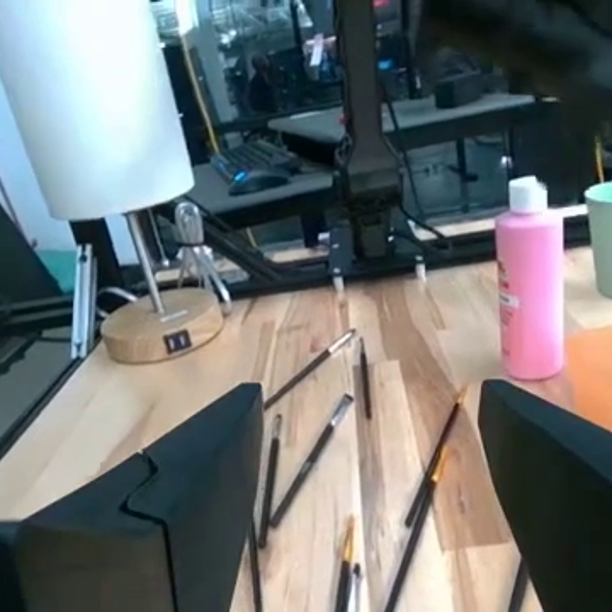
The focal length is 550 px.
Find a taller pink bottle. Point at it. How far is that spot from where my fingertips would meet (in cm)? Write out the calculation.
Where the fingertips would meet: pixel (382, 400), depth ≈ 10.9 cm
Taller pink bottle: pixel (531, 223), depth ≈ 40.7 cm
Forward = object depth - fingertip depth = 40.7 - 10.9 = 29.8 cm
Right of the fingertips ≈ 13.9 cm
Down from the fingertips ≈ -8.0 cm
Distance = √(forward² + right² + down²) = √(29.8² + 13.9² + (-8.0)²) = 33.8 cm
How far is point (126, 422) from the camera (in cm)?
50.4
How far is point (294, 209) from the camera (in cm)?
105.7
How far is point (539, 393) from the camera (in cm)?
44.0
